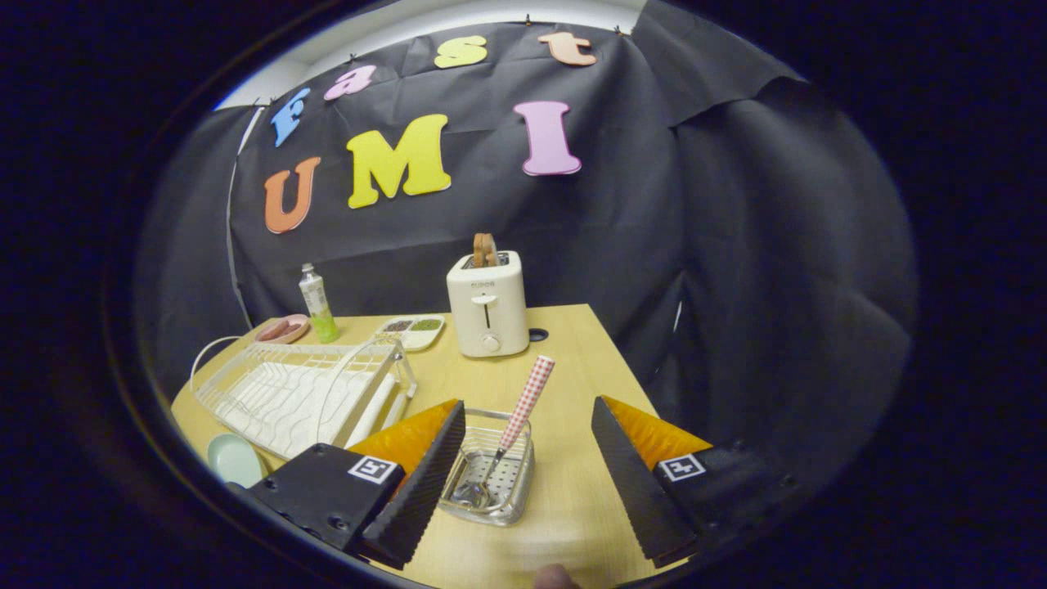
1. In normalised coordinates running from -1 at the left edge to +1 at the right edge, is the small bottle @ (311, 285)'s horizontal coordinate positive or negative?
Negative.
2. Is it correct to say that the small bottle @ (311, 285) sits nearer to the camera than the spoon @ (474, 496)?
No.
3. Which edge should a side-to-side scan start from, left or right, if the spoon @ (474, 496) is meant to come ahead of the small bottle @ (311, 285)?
Right.
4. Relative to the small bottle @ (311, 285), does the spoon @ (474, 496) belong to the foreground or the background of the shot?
The foreground.
